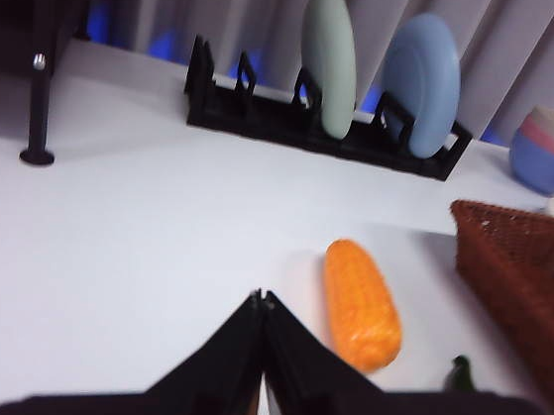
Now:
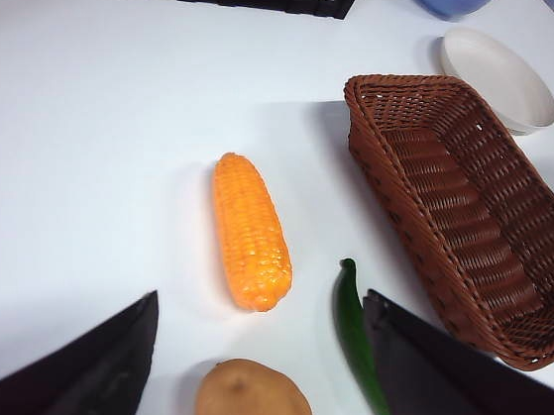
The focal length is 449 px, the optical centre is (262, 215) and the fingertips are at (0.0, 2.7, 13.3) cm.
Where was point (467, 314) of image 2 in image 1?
out of view
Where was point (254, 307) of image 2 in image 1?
[362, 363]
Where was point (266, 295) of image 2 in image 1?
[375, 344]
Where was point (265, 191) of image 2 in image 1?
[375, 264]
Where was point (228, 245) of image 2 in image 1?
[337, 301]
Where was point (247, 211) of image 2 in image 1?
[357, 273]
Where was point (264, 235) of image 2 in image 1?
[374, 292]
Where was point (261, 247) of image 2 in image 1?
[371, 300]
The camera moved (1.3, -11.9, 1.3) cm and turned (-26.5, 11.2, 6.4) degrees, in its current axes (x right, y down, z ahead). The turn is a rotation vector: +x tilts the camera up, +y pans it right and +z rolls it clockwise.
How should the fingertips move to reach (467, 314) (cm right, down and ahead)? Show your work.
Same point in image 1: out of view, so can't triangulate
Depth ≈ 32.9 cm
Right of the camera = (x − centre x) × depth ÷ focal length = (467 − 262) × 32.9 ÷ 449 = 15.0 cm
Down from the camera = (y − centre y) × depth ÷ focal length = (314 − 215) × 32.9 ÷ 449 = 7.3 cm
Offset = (right, down, depth) − fingertips = (15.0, 7.3, 32.9) − (0.0, 2.7, 13.3) = (15.0, 4.6, 19.6) cm
If I closed now, would that point be between the fingertips? no
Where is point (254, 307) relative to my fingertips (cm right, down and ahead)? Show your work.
Same point in image 1: (362, 363)
Lens distortion: small
Corrected for the turn = (362, 363) rotated by (26.5, -11.2, -6.4) degrees = (273, 142)
Shift in y = 142 − 307 = -165 px
Pixels from centre = 142 − 215 = -73 px
Depth = (focal length × move down − pixels from centre × move ahead) ÷ shift = (449 × (-11.9) − (-73) × 1.3) ÷ (-165) = (-5343.1 − (-94.9)) ÷ (-165) = -5248.2 ÷ (-165) = 31.8 cm
Right of the camera = (x − centre x) × depth ÷ focal length = (254 − 262) × 31.8 ÷ 449 = -0.6 cm
Down from the camera = (y − centre y) × depth ÷ focal length = (307 − 215) × 31.8 ÷ 449 = 6.5 cm
Offset = (right, down, depth) − fingertips = (-0.6, 6.5, 31.8) − (0.0, 2.7, 13.3) = (-0.6, 3.8, 18.5) cm
If I closed now, would that point be between the fingertips? no
